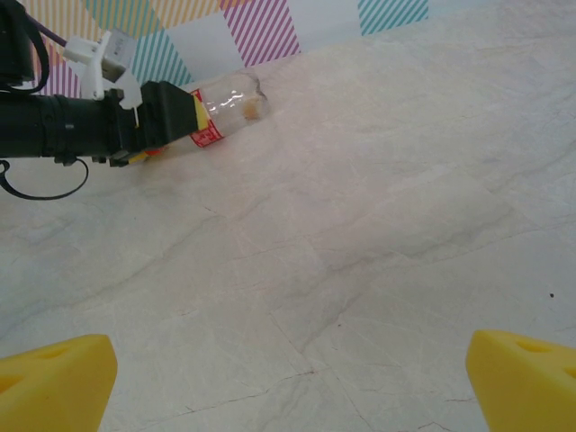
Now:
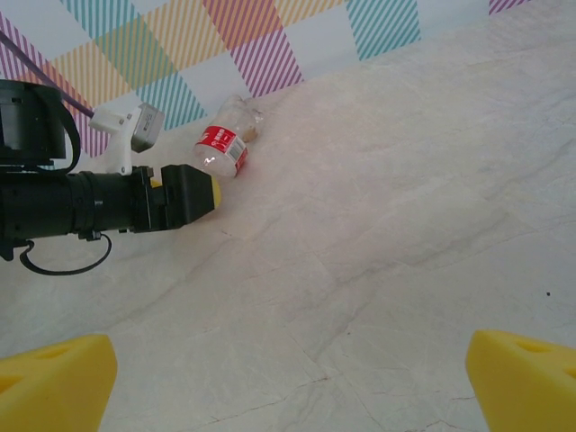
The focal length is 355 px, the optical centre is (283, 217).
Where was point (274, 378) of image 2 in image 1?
[257, 369]
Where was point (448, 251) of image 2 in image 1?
[449, 244]
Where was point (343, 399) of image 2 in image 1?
[330, 394]
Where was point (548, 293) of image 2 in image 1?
[552, 295]
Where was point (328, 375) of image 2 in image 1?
[315, 369]
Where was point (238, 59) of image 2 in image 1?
[232, 22]
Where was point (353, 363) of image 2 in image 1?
[342, 357]
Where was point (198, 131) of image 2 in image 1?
hidden
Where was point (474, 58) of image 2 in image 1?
[484, 42]
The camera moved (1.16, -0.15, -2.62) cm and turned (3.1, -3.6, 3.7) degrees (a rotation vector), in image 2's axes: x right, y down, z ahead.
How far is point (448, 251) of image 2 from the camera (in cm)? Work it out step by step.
Match in image 1: (449, 244)
Lens distortion: small
With the camera's turn undone = (449, 244) rotated by (-3.1, 3.6, -3.7) degrees = (480, 253)
Parallax in x = 480 - 448 = 32 px
Pixels from centre = 480 - 283 = 197 px
Depth = (focal length * move right - pixels from centre * move ahead) / parallax = (355 * 1.16 - 197 * (-2.62)) / 32 = (411.8 - (-516.14)) / 32 = 927.94 / 32 = 29.0 cm
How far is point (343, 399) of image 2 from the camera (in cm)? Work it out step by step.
Match in image 1: (330, 394)
Lens distortion: small
With the camera's turn undone = (330, 394) rotated by (-3.1, 3.6, -3.7) degrees = (367, 417)
Parallax in x = 367 - 343 = 24 px
Pixels from centre = 367 - 283 = 84 px
Depth = (focal length * move right - pixels from centre * move ahead) / parallax = (355 * 1.16 - 84 * (-2.62)) / 24 = (411.8 - (-220.08)) / 24 = 631.88 / 24 = 26.3 cm
